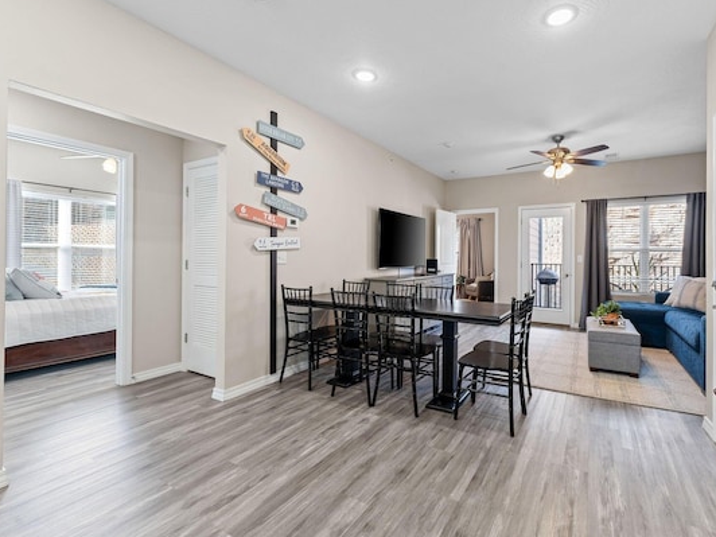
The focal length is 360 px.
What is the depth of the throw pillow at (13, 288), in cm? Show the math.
Edges: (9, 274), (9, 301)
Actual span ≈ 29.5 cm
Apparent span = 301 - 274 = 27 px
Distance = focal length × actual span / apparent span = 360 × 29.5 / 27 = 393.3 cm
